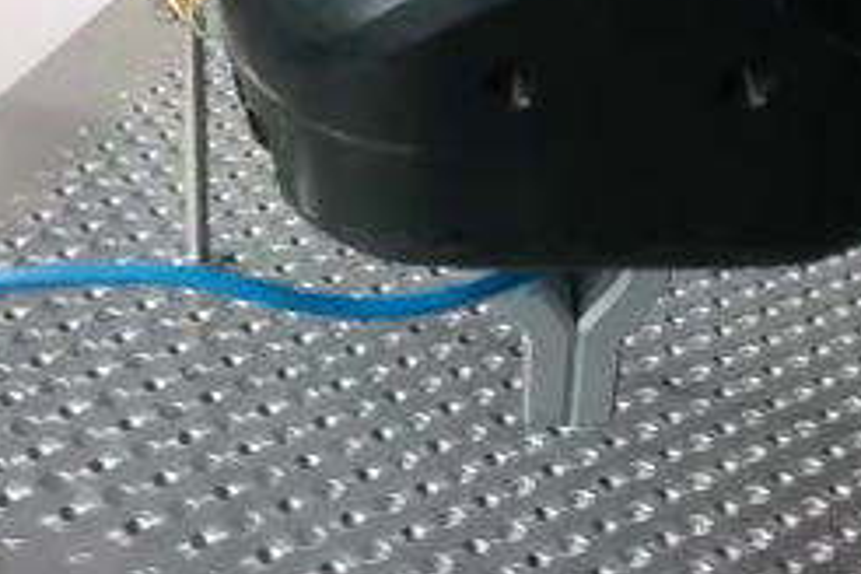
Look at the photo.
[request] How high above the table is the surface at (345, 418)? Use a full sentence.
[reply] The surface at (345, 418) is 0.0 in above the table.
